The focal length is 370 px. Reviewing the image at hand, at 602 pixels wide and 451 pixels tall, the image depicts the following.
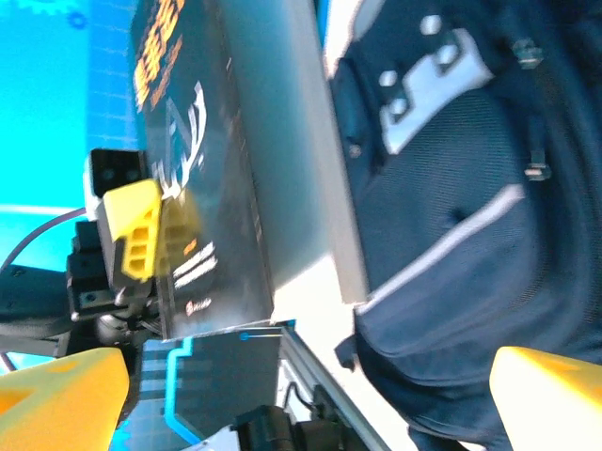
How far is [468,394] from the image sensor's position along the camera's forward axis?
25.0 centimetres

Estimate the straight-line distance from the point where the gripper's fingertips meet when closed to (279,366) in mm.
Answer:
775

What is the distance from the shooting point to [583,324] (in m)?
0.18

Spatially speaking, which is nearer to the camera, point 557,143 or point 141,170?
point 557,143

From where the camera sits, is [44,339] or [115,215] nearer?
[115,215]

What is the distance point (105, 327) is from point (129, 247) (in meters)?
0.12

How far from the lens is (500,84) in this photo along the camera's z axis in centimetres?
24.5

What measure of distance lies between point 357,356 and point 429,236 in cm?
17.1

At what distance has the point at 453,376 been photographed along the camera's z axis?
267mm

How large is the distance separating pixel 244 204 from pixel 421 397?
24.4 centimetres

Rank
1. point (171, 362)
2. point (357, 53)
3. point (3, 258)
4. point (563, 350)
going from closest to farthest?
1. point (563, 350)
2. point (357, 53)
3. point (3, 258)
4. point (171, 362)

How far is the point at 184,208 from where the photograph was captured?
0.18m

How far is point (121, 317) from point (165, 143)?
149mm

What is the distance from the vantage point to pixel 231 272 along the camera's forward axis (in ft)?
0.48

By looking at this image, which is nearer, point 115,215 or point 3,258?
point 115,215

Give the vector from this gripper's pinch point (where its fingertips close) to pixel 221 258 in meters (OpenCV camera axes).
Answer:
(-0.035, -0.022, 0.060)

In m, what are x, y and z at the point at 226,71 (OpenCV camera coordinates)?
(-0.030, -0.062, 0.144)

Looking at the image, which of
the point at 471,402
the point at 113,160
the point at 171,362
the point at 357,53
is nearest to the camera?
the point at 471,402

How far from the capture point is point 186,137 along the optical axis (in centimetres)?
17.8

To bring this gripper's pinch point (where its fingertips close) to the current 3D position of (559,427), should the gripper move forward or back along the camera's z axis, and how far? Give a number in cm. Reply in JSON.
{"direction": "back", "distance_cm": 2.3}

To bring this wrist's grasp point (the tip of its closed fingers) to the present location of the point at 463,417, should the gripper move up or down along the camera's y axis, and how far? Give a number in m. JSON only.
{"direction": "down", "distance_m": 0.091}

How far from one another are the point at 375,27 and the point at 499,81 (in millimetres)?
172

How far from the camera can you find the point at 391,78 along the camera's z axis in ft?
1.16

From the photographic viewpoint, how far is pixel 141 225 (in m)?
0.21

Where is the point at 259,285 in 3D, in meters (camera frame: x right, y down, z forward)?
(-0.015, 0.020, 0.130)

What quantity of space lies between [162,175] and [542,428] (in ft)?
0.66

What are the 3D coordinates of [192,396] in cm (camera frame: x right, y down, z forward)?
(-23.1, 35.1, 76.9)
